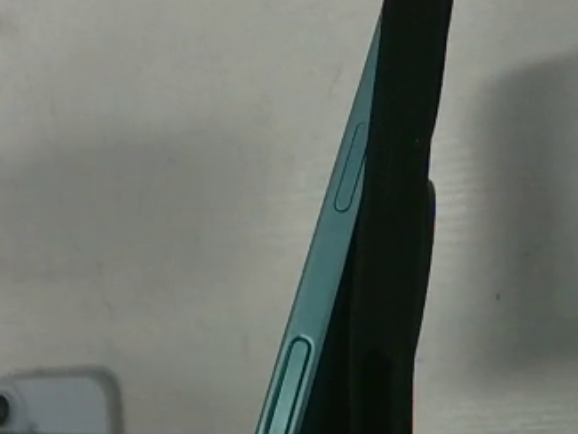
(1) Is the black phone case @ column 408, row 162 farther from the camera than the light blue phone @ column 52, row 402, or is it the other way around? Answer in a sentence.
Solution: Between the black phone case @ column 408, row 162 and the light blue phone @ column 52, row 402, the one lying at greater depth is the light blue phone.
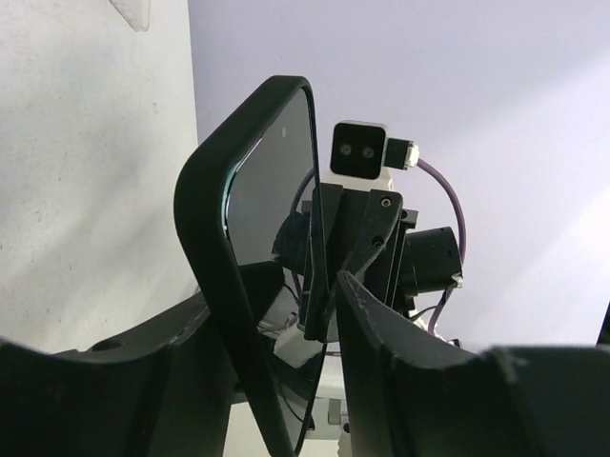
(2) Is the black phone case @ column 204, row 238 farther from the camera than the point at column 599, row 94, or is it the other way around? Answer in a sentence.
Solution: Between the black phone case @ column 204, row 238 and the point at column 599, row 94, the one lying at greater depth is the point at column 599, row 94.
